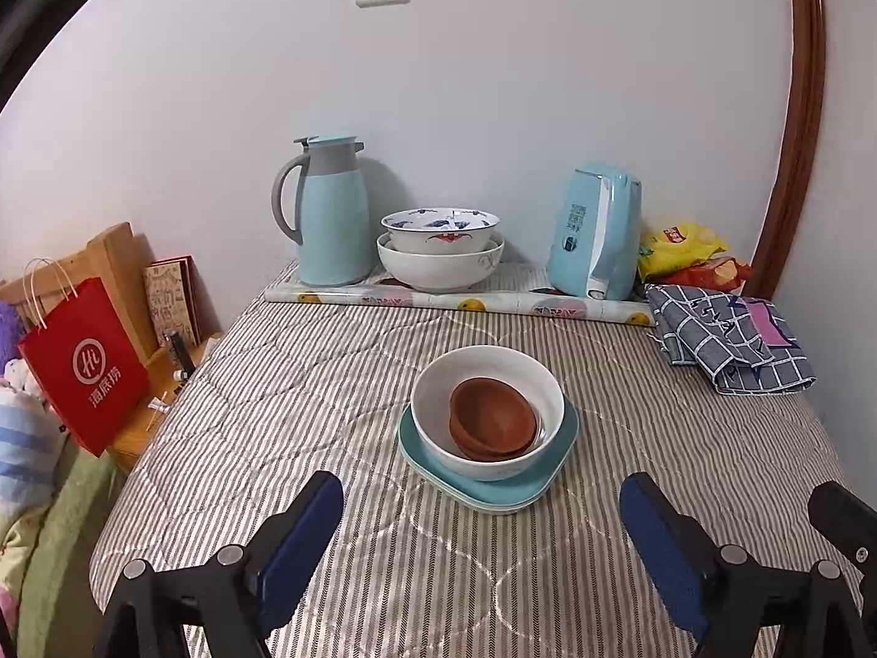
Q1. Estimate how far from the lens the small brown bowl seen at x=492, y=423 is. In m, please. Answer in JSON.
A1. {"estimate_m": 0.312}

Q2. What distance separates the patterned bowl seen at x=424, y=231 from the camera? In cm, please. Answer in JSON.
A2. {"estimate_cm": 48.2}

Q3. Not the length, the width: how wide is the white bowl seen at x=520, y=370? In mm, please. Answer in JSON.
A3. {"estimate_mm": 122}

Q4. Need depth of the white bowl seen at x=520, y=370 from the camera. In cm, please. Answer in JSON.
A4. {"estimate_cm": 33.8}

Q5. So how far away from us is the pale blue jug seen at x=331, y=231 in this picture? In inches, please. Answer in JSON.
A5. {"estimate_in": 20.5}

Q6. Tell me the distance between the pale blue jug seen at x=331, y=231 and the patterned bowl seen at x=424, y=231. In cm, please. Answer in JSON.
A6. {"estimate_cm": 16.0}

